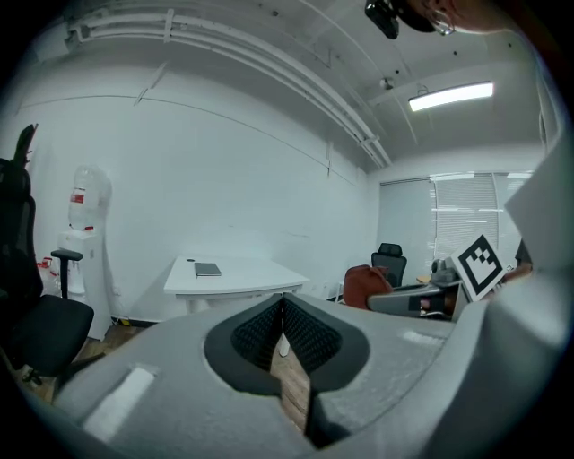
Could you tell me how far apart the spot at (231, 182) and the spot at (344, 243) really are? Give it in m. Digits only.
2.014
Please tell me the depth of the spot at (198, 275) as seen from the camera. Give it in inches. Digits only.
26.8
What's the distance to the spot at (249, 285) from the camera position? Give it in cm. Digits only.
71.8
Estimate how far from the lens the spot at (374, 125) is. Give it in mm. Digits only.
2169
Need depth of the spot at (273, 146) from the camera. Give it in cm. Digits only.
145.2
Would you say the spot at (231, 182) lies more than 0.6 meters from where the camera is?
yes
